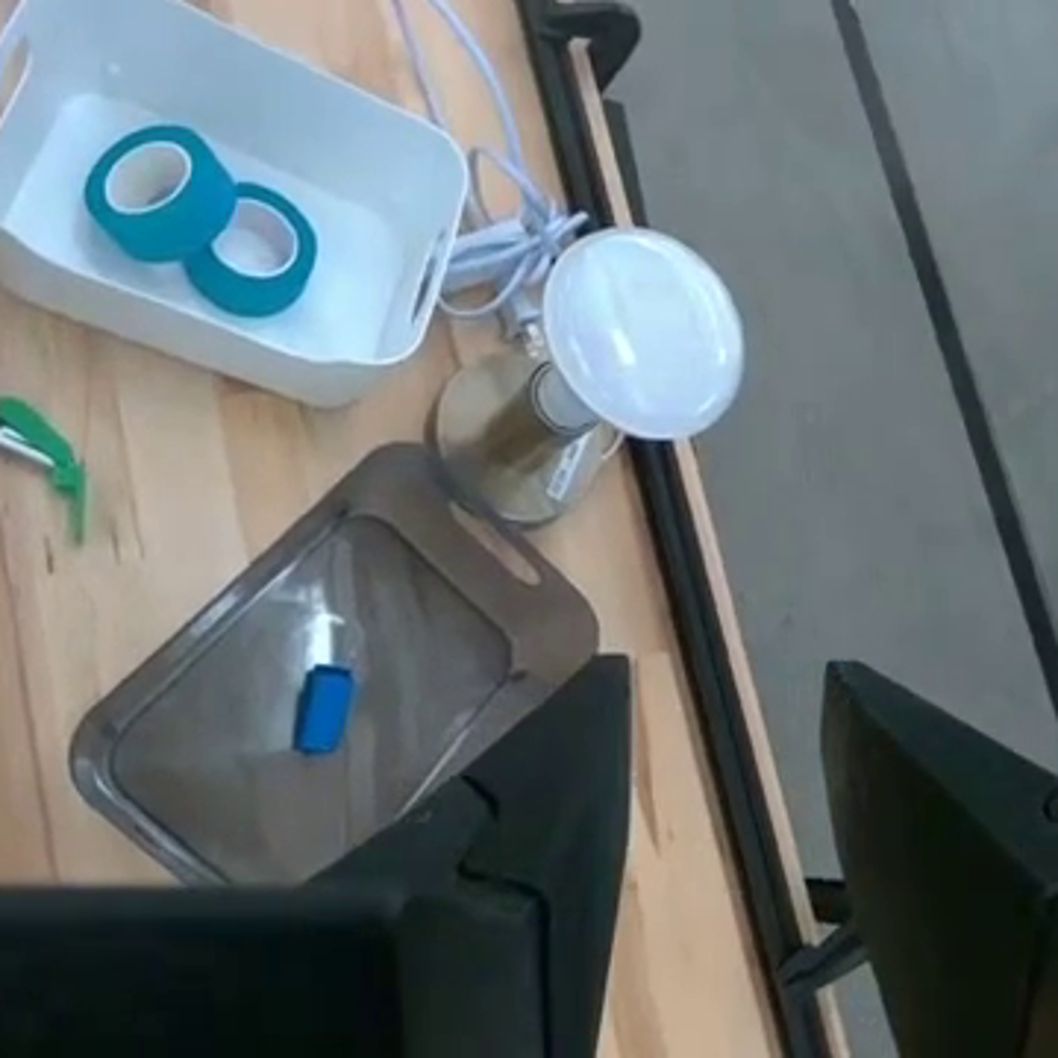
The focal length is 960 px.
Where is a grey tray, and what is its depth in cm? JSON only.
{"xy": [471, 630], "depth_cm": 50.4}
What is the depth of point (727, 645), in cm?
56.7
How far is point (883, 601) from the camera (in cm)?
187.6
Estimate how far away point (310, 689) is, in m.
0.443
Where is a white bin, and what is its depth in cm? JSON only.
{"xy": [130, 63], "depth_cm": 44.9}
